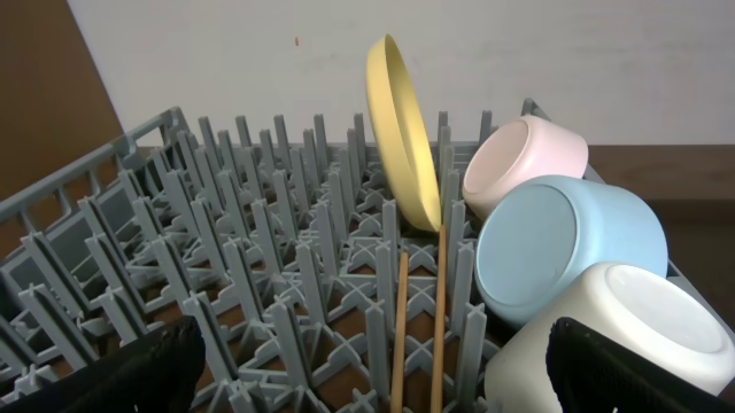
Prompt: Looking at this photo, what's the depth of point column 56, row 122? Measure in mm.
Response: Point column 56, row 122 sits about 541mm away.

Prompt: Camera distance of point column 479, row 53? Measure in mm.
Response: Somewhere near 524mm.

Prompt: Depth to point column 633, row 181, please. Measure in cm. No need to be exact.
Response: Somewhere near 47cm.

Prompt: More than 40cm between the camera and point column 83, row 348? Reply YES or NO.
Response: NO.

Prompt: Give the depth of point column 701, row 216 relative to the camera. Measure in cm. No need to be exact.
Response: Looks like 40cm.

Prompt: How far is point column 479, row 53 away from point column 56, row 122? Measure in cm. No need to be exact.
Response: They're about 62cm apart.

